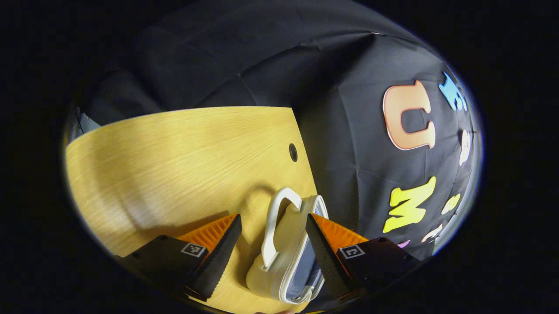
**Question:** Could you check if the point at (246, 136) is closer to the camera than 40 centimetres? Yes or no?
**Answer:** yes

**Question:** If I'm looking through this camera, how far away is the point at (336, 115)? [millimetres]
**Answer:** 389 millimetres

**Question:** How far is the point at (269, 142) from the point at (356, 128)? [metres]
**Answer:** 0.304 metres

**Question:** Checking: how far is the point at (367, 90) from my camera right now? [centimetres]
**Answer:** 31.6 centimetres

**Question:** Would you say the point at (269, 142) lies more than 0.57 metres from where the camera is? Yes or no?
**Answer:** no

